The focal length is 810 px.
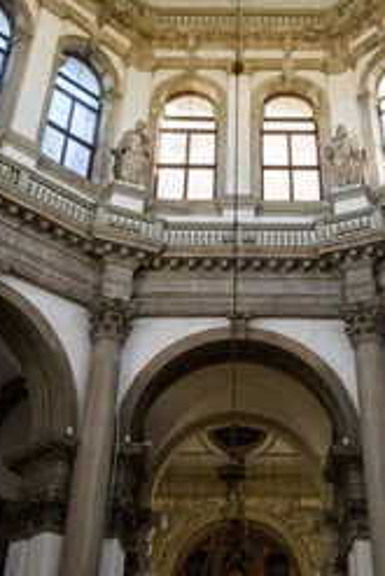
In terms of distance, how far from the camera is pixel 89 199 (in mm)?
17469

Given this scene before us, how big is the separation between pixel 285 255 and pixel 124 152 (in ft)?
14.8

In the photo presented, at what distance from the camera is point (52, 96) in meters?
18.8

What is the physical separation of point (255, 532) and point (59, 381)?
623 inches

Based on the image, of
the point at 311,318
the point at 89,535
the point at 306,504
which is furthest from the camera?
the point at 306,504

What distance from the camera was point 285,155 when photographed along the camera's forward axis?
1974 centimetres

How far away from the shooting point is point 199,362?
55.3ft

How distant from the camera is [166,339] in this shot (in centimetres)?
1636

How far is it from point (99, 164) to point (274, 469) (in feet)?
43.4

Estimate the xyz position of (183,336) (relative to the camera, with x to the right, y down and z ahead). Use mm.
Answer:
(-166, 971, 16363)

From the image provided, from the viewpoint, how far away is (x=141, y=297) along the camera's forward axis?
16.7 metres

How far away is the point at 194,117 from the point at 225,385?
22.5 feet

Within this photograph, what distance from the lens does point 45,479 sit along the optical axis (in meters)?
14.7

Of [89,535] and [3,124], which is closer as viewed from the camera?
[89,535]

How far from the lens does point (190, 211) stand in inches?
723

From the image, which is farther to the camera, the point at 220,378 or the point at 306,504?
the point at 306,504

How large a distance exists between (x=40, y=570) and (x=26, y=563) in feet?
1.46

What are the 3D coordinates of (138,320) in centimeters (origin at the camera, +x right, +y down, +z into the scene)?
(-107, 65, 1655)

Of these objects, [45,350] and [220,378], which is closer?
[45,350]

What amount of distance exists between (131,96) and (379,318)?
876 cm

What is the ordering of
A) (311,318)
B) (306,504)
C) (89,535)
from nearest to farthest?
(89,535) < (311,318) < (306,504)

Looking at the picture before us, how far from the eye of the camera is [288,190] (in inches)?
757

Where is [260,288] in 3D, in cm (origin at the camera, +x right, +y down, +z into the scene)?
(143, -1, 1677)
